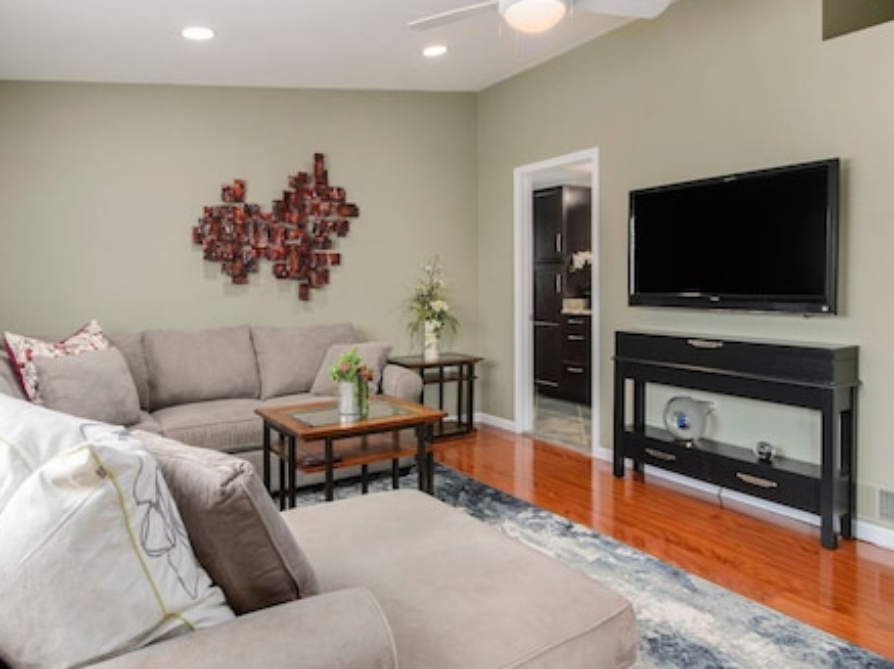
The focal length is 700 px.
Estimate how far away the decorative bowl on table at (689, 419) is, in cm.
381.6
